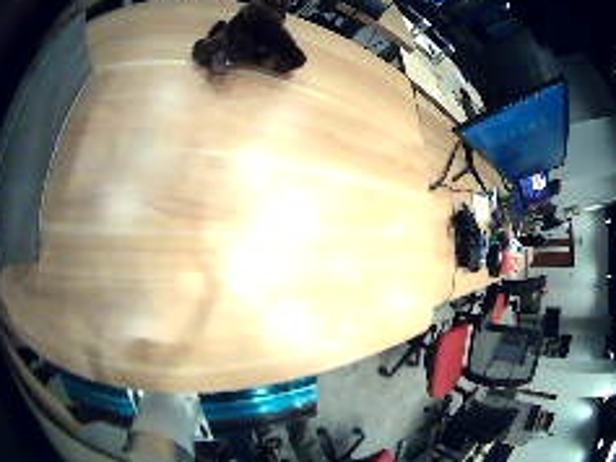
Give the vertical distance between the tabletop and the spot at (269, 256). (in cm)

0.0 cm

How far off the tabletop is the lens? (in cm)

26.4 cm

